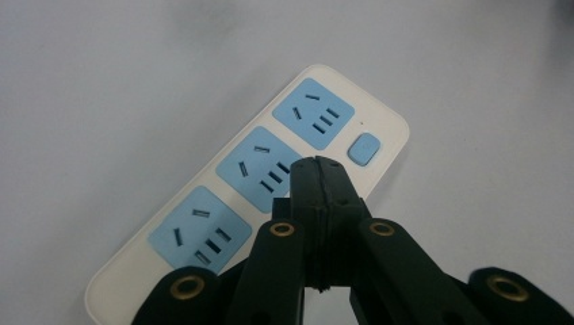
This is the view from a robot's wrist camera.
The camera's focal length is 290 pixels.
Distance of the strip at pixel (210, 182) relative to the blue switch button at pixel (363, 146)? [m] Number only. 0.079
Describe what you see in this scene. A white power strip with light blue socket panels and a blue button lies diagonally on a plain pale surface. A black gripper with brass-coloured rings at its joints reaches in from the bottom and covers part of the strip.
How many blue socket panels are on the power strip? Three panels
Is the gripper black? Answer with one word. Yes
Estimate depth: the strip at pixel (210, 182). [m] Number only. 0.140
